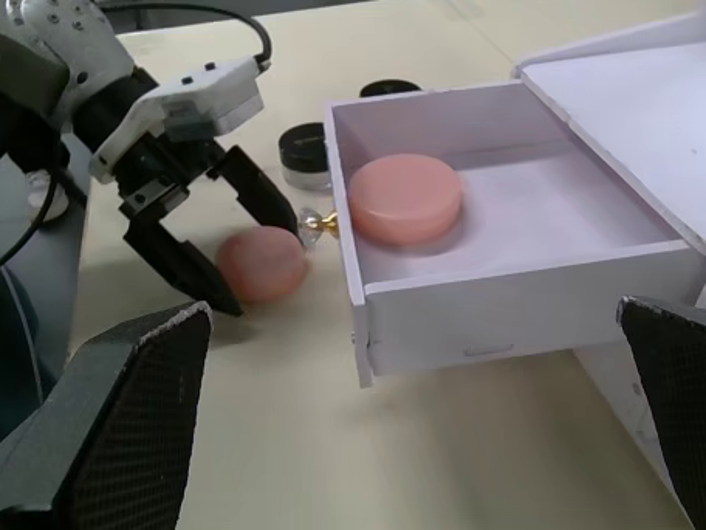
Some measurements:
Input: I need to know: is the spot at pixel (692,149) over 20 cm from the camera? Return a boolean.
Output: true
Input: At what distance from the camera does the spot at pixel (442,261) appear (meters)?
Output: 0.272 m
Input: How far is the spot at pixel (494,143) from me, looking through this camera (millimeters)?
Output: 329 mm
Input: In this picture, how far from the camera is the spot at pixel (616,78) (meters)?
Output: 0.297 m
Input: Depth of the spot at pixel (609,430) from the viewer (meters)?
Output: 0.286 m
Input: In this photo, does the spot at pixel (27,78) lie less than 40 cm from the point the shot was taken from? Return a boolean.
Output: true
